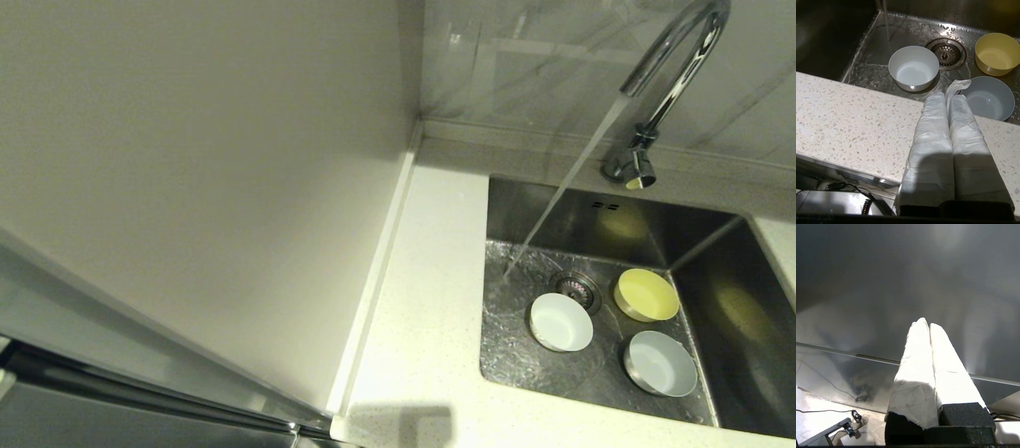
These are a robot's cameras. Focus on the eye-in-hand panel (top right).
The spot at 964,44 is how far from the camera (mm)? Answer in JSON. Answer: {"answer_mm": 558}
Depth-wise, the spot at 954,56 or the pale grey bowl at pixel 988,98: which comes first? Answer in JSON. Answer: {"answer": "pale grey bowl at pixel 988,98"}
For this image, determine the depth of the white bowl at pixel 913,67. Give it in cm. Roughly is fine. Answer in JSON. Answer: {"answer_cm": 52}
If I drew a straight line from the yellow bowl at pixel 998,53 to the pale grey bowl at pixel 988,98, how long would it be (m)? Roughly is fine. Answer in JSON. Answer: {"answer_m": 0.14}
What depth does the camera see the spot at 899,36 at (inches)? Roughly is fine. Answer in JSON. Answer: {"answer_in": 23}
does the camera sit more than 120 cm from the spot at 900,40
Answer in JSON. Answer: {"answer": false}
